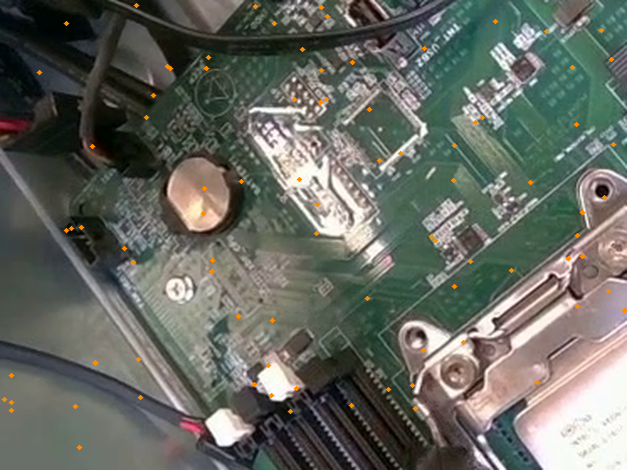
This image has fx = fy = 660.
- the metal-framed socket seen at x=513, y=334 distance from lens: 0.148 m
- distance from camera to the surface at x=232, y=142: 0.184 m
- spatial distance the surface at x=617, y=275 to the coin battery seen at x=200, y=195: 0.107 m
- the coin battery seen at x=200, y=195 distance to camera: 0.182 m
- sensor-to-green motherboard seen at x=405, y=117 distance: 0.163 m
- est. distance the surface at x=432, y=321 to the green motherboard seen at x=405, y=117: 0.051 m
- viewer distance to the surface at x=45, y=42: 0.214 m
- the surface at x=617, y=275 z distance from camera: 0.138 m
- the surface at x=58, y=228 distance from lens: 0.201 m
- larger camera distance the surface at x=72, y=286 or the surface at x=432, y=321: the surface at x=72, y=286
